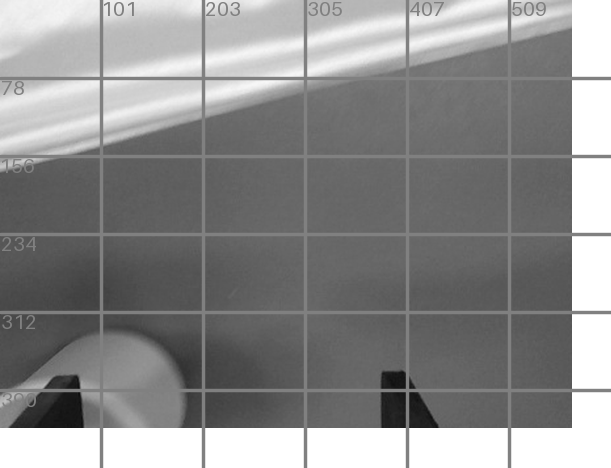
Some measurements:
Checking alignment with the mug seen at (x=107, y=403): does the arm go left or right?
left
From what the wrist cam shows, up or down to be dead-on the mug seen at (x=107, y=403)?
down
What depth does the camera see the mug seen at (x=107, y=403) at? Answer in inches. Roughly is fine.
9
